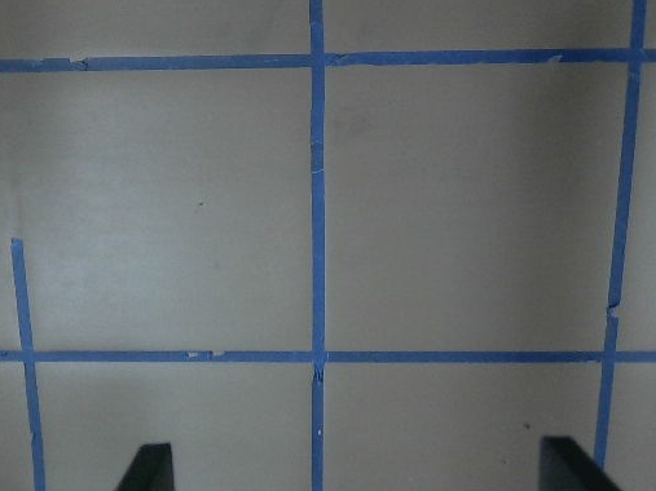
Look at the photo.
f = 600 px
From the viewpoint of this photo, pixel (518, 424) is 515 millimeters away.
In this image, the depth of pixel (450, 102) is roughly 461 millimeters.
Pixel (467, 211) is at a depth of 478 millimeters.
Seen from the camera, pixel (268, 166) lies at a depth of 471 millimeters.
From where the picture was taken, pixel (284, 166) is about 471 millimeters away.
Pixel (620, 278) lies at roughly 489 millimeters from the camera.
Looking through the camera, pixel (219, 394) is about 511 millimeters away.
